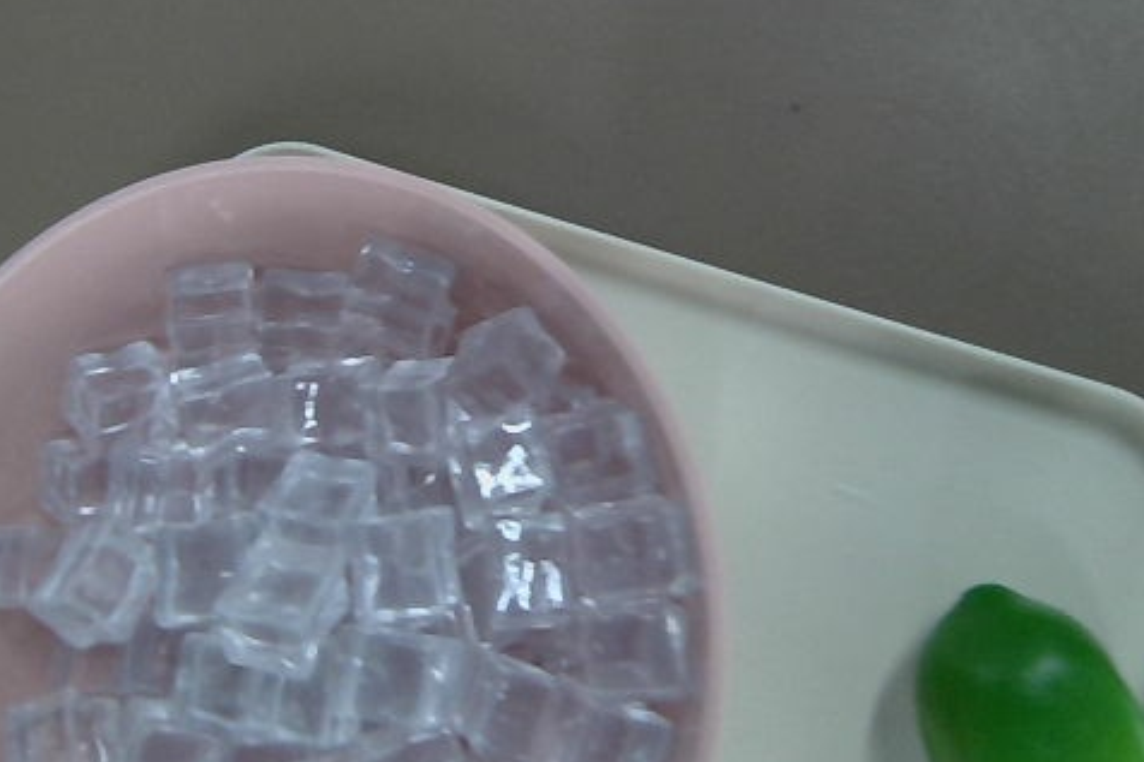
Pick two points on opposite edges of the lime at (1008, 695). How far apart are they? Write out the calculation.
Physical size ≈ 5.0 cm
Endpoints: (914, 695), (1135, 695)
Size in pixels = 1135 − 914 = 221 px
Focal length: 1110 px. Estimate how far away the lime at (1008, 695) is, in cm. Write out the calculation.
Depth = focal length × physical size ÷ size in pixels = 1110 × 5.0 ÷ 221 = 25.1 cm
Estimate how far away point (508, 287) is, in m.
0.273
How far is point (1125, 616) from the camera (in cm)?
29.7
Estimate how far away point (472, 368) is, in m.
0.276
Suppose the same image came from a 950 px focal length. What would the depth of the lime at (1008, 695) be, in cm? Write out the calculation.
Depth = focal length × physical size ÷ size in pixels = 950 × 5.0 ÷ 221 = 21.5 cm
